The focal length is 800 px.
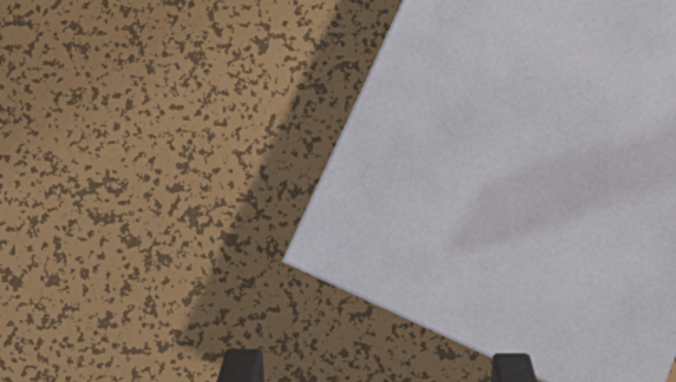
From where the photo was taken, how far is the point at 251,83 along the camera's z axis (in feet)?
0.92

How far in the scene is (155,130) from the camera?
0.28 meters

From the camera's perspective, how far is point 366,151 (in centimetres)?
22.3

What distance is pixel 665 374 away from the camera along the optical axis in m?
0.22

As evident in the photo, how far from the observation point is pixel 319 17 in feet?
0.92

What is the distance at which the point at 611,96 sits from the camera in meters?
0.22

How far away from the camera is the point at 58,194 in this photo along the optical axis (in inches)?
10.98

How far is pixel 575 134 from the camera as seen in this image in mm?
222

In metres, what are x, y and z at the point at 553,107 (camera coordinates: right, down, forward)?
(0.061, -0.024, 0.223)
